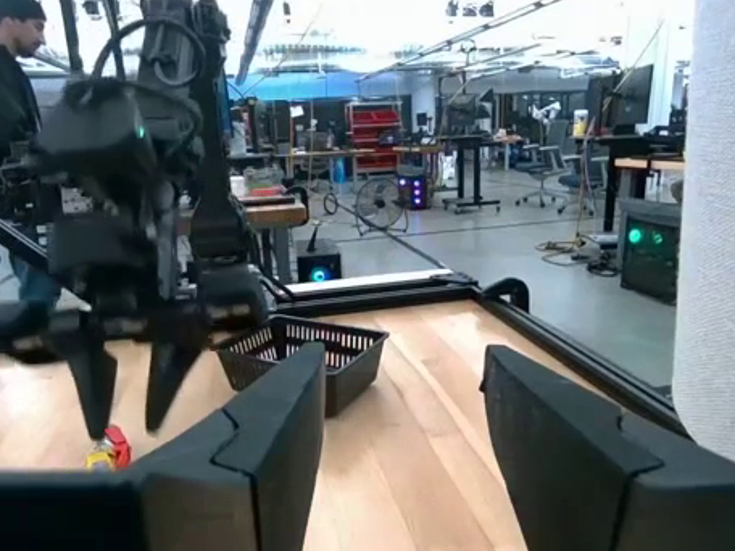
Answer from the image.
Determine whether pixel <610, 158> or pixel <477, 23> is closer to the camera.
Pixel <610, 158>.
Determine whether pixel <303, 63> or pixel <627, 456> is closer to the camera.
Pixel <627, 456>.
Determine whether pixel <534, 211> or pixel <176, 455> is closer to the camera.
Pixel <176, 455>.
